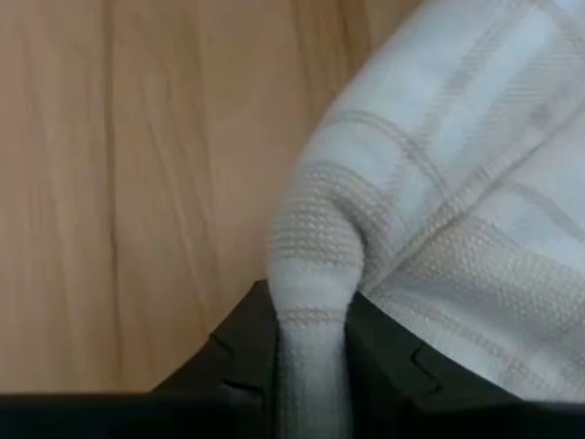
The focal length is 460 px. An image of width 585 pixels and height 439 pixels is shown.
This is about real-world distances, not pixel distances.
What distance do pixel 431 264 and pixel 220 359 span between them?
2.22 inches

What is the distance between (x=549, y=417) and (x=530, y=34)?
0.10 meters

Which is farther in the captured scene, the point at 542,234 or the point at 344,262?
the point at 542,234

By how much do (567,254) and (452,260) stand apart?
2.9cm

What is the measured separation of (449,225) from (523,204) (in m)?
0.02

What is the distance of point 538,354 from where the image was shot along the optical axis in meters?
0.11

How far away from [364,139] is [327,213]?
0.02 m

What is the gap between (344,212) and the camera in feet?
0.30

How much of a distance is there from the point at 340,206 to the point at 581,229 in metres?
0.06

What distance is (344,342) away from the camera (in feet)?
0.28

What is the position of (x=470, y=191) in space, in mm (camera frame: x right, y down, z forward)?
(41, -6, 107)

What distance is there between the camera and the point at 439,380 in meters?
0.06

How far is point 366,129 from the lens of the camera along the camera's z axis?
94 mm

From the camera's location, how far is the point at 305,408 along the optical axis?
7.9cm

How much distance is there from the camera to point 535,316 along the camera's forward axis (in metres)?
0.11

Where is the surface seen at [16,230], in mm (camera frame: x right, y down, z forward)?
(-58, 2, 91)

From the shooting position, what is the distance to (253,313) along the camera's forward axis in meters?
0.09

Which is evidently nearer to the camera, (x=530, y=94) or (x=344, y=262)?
(x=344, y=262)

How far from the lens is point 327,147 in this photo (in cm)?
9.3

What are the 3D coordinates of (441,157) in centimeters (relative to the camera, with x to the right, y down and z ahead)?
(3.2, -1.3, 10.0)
